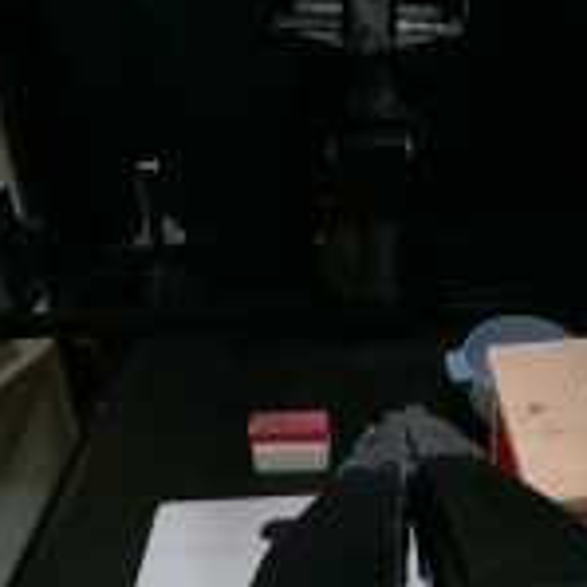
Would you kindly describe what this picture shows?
A dark gripper reaches over a black work surface that holds a small red-and-white block, a white board-like item, a pale blue bowl-like container and a light wooden object, with dark equipment in the background.
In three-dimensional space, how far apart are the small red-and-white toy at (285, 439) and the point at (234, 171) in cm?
approximately 47.5 centimetres
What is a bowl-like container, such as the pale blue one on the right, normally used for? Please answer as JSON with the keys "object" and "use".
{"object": "bowl-like container", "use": "holding food or other items"}
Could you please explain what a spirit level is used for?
A spirit level is used to check whether a surface is perfectly horizontal or vertical.
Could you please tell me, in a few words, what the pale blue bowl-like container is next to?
A light wooden board or box
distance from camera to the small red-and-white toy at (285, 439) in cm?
approximately 56.4 centimetres
